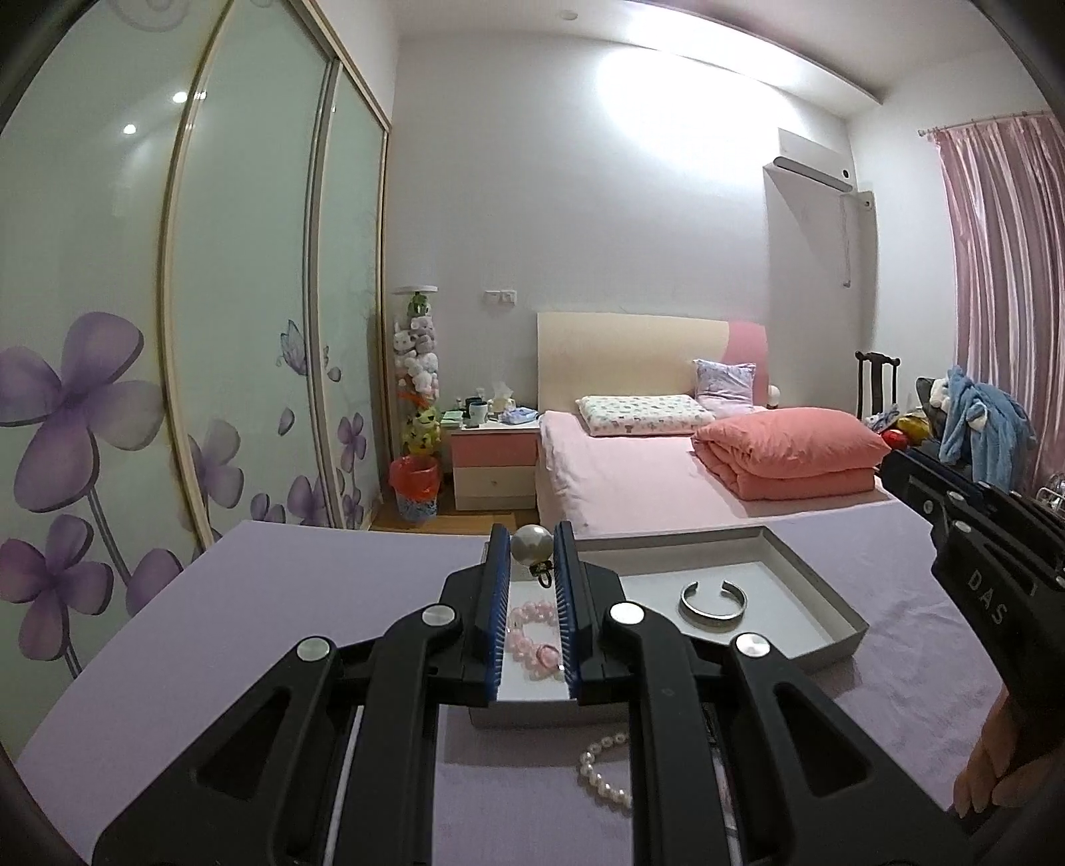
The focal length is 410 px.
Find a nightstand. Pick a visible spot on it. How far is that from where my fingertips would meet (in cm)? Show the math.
Where the fingertips would meet: at (530, 540), depth ~ 13.1 cm
Nightstand: at (493, 458), depth ~ 205.5 cm
Ahead = object depth - fingertip depth = 205.5 - 13.1 = 192.4 cm
Right of the fingertips ~ -19.0 cm
Down from the fingertips ~ 9.4 cm
Distance = sqrt(ahead**2 + right**2 + down**2) = sqrt(192.4**2 + (-19.0)**2 + 9.4**2) = 193.6 cm
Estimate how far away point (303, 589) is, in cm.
35.4
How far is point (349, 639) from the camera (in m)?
0.295
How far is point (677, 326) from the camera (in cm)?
221.3
